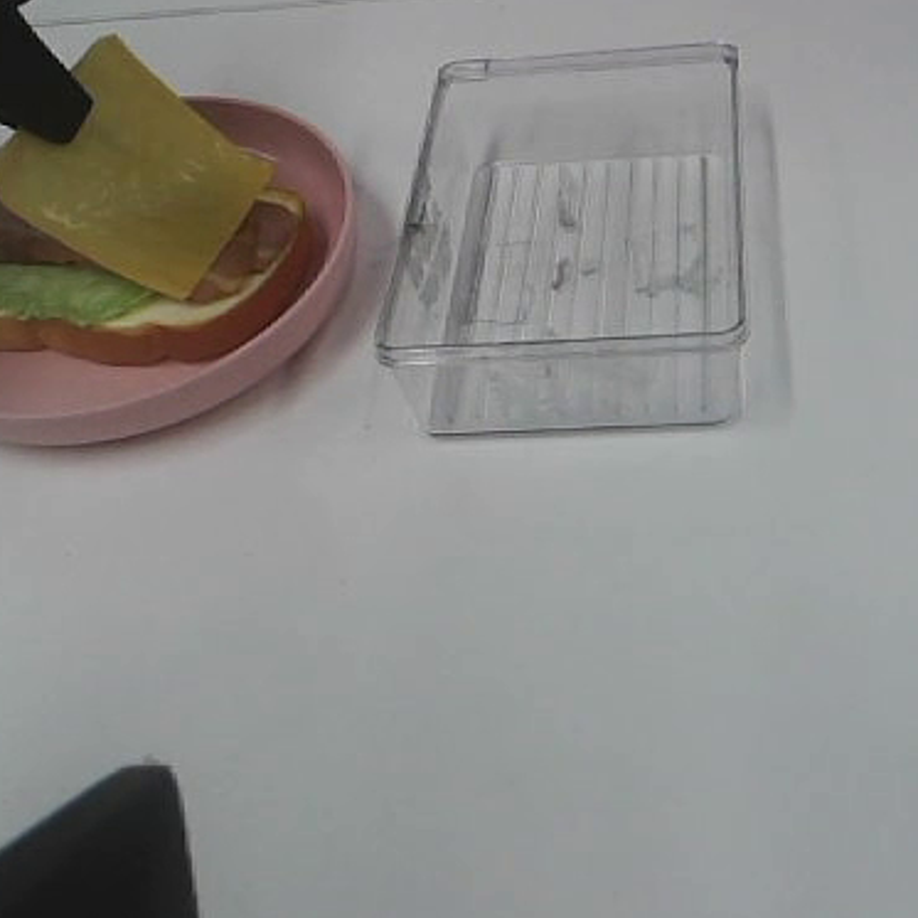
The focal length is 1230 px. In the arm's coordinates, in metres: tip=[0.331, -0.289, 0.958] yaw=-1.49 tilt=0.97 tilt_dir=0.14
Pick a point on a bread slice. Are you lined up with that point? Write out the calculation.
Bread slice: at (171, 328)
Going straight down, the gripper lands: below the picture
Offset right in the picture ~ -0.192 m
Offset up in the picture ~ 0.293 m
Picture right, in the arm's axes = (cos(yaw), sin(yaw)) = (cos(-1.49), sin(-1.49)) = (0.081, -0.997)
Picture up, in the arm's axes = (-sin(yaw), cos(yaw)) = (0.997, 0.081)
Move = offset right * picture right + offset up * picture up = -0.192 * (0.081, -0.997) + 0.293 * (0.997, 0.081) = (0.277, 0.215) m
Goal = tip + move = (0.331, -0.289) + (0.277, 0.215) = (0.608, -0.074) m
Length of the move = sqrt(0.277**2 + 0.215**2) = 0.351 m
Lined up (within 0.02 m)? 0.351 >= 0.02, so no
